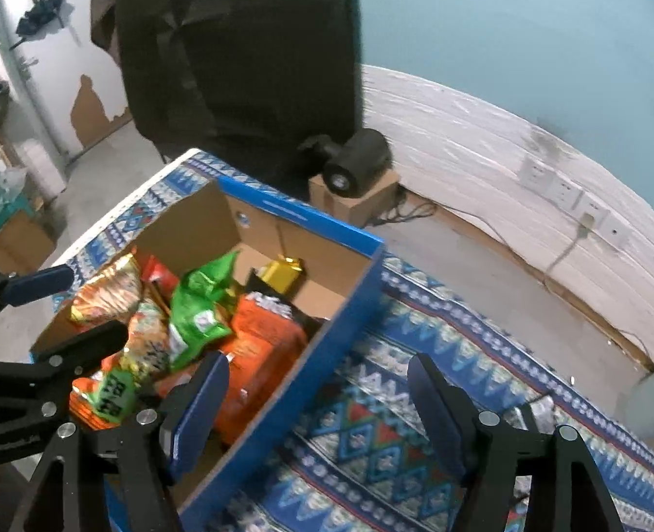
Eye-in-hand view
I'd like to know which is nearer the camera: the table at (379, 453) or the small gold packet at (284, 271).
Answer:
the table
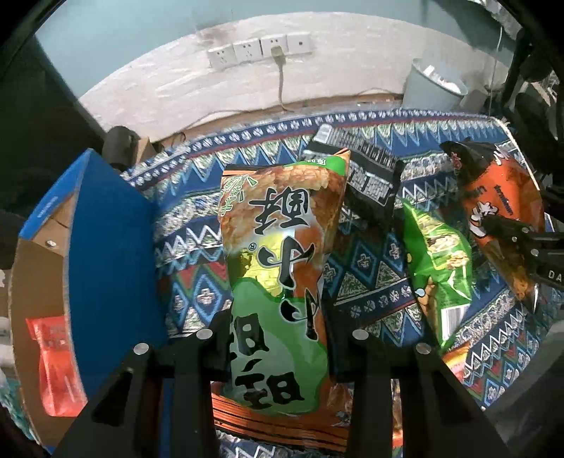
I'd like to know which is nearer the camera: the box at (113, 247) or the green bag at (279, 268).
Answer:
the green bag
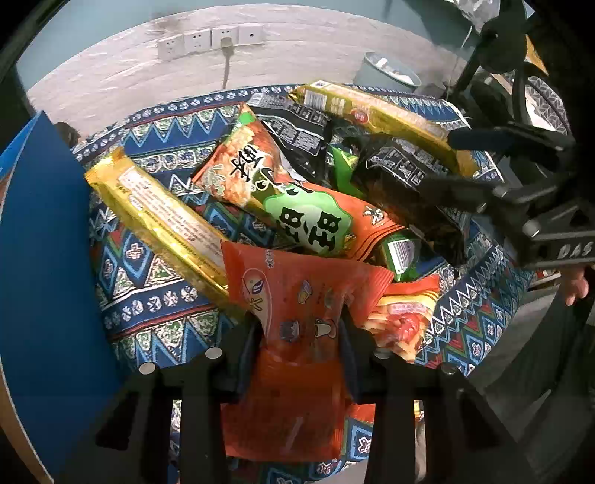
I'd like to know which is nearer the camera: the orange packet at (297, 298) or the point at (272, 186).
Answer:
the orange packet at (297, 298)
